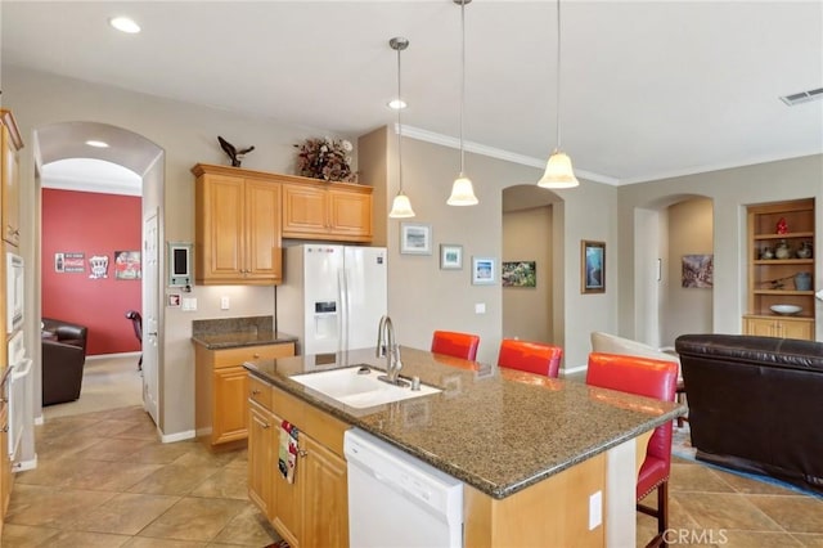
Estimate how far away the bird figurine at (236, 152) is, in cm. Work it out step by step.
Opposite edges: (217, 137), (255, 148)
Real size ≈ 34.7 cm
Size in pixels = √((255 - 217)² + (148 - 137)²) = 40 px
Focal length ≈ 450 px
Distance = focal length × real size / size in pixels = 450 × 34.7 / 40 = 390.4 cm
